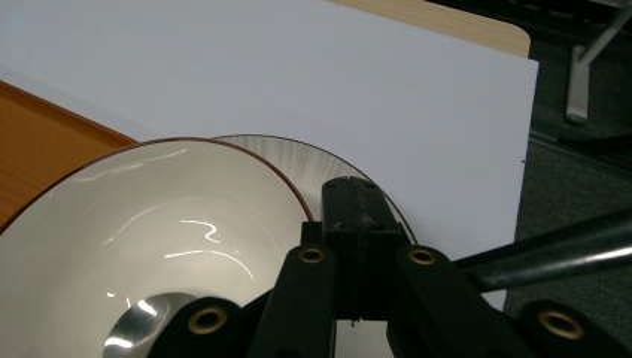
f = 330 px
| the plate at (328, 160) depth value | 18.8 centimeters |
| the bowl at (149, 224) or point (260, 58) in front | the bowl at (149, 224) |
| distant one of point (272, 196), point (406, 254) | point (272, 196) |
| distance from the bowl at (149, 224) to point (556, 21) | 210.0 centimeters |
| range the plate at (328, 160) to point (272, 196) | 6.5 centimeters |
